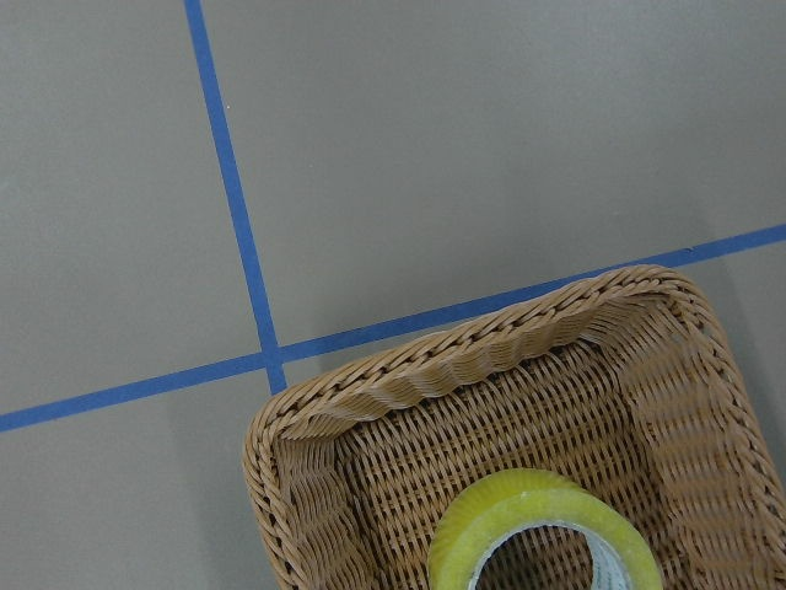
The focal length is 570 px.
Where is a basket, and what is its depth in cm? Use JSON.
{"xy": [604, 381], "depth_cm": 33.6}
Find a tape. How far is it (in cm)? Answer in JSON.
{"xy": [513, 500], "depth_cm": 28.1}
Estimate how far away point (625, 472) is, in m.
0.334
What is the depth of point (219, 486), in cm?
34.3
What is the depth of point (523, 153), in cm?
36.9
